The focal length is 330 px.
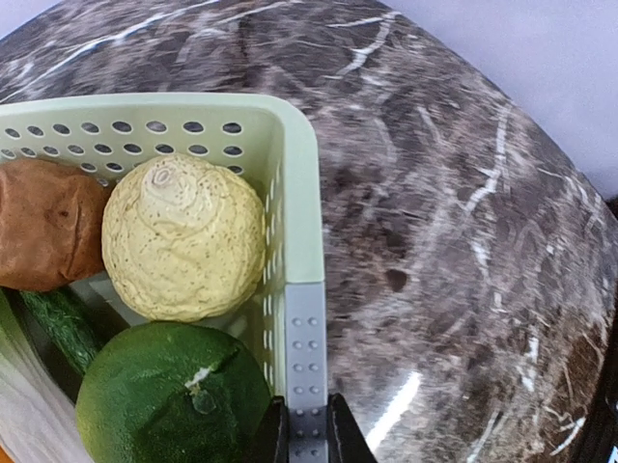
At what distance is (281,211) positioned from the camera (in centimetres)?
9.5

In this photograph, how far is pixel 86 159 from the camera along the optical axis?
12.2cm

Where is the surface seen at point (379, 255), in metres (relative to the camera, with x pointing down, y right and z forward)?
(0.014, 0.050, 0.207)

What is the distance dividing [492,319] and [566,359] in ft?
0.329

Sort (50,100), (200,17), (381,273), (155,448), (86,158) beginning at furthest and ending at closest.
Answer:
(200,17) → (381,273) → (86,158) → (50,100) → (155,448)

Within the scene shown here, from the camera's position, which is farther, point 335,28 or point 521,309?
point 335,28

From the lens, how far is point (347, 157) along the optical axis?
0.230 m

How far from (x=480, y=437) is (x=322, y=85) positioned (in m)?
0.292

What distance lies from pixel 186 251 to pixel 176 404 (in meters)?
0.047

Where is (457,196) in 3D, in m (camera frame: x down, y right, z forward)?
(-0.028, 0.122, 0.239)

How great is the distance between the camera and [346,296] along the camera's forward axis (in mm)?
193

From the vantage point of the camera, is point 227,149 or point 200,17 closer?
point 227,149

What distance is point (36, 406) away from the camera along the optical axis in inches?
5.15

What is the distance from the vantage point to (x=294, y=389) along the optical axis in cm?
7.9

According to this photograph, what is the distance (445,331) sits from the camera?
0.196 metres

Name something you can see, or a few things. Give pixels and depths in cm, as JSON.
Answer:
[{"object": "basket", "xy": [299, 183], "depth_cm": 9.3}, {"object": "food", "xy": [183, 251], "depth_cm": 10.1}]

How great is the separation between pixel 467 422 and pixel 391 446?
58mm

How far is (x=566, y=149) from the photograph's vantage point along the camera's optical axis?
362 millimetres
